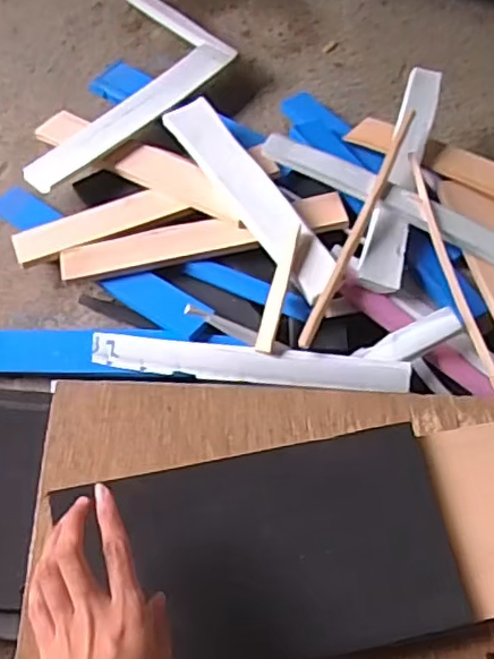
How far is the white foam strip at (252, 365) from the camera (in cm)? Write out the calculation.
Edge pixels: (92, 351), (409, 379)
True size ≈ 28.6 cm
Apparent size = √((409 − 92)² + (379 − 351)²) = 318 px
Focal length ≈ 660 px
Depth = focal length × true size / apparent size = 660 × 28.6 / 318 = 59.4 cm
